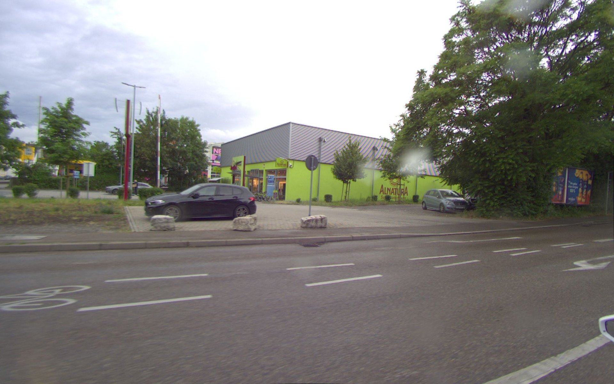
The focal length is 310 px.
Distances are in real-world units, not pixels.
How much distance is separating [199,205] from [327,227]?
4967 millimetres

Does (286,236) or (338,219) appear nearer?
(286,236)

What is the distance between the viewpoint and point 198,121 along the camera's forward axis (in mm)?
53587

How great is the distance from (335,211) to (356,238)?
737 cm

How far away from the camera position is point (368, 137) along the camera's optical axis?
3616cm

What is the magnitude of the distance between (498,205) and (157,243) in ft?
59.0

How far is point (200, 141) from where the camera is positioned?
54.3 meters

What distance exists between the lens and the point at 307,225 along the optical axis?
11.8 m

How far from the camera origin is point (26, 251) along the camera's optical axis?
6.92 meters

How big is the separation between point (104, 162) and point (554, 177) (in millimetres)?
53255

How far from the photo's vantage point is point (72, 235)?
8.16 m

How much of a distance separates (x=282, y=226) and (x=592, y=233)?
1262 centimetres

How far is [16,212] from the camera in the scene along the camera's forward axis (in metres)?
11.2

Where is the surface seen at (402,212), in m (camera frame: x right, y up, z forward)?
(5.54, -1.01, 18.77)

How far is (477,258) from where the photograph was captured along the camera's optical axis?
7.30 m

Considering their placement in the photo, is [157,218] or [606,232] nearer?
[157,218]

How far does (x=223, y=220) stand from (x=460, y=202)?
52.9 feet

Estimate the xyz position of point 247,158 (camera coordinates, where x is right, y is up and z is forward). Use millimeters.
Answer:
(-7881, 4362, 39835)

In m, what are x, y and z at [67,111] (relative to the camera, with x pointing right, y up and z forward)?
(-15.30, 5.03, 19.94)

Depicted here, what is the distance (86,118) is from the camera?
70.4ft

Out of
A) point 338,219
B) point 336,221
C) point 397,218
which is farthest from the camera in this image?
point 397,218

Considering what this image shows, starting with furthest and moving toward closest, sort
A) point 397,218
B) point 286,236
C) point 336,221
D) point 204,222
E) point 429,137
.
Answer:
point 429,137 → point 397,218 → point 336,221 → point 204,222 → point 286,236

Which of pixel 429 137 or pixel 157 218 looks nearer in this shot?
pixel 157 218
